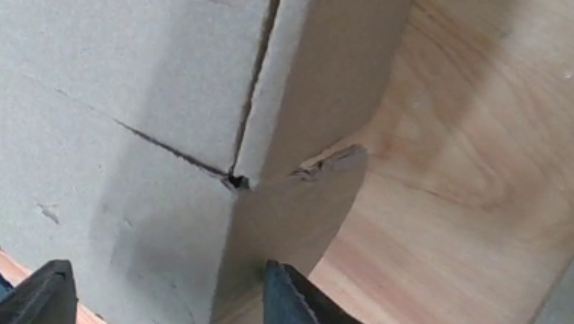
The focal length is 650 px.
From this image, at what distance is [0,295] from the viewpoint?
11.11 inches

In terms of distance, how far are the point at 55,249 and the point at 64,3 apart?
64mm

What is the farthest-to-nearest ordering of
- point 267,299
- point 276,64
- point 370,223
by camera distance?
point 370,223
point 267,299
point 276,64

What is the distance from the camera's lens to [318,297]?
117 millimetres

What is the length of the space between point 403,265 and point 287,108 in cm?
8.0

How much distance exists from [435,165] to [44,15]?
0.331 ft

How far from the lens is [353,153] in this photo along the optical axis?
170 mm

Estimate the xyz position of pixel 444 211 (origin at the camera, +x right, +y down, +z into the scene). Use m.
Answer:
(0.039, 0.013, 0.174)

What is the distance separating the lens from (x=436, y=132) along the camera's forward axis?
16.9cm

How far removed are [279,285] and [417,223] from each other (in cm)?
6.4

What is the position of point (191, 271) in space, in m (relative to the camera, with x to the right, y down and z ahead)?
(-0.021, 0.024, 0.137)

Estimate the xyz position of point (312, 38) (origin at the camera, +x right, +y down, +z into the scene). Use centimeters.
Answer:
(0.4, -2.1, 11.7)

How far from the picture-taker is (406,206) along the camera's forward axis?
178 millimetres

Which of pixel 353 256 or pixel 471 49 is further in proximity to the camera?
pixel 353 256

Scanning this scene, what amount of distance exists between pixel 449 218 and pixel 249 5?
0.088m

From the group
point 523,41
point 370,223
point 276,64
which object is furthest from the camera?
point 370,223

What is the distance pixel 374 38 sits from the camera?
14.8 centimetres

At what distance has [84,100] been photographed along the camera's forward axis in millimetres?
137

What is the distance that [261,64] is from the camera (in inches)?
4.48

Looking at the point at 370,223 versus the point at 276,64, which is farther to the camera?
the point at 370,223

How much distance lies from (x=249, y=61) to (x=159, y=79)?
0.021 metres

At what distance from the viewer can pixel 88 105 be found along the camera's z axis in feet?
0.450
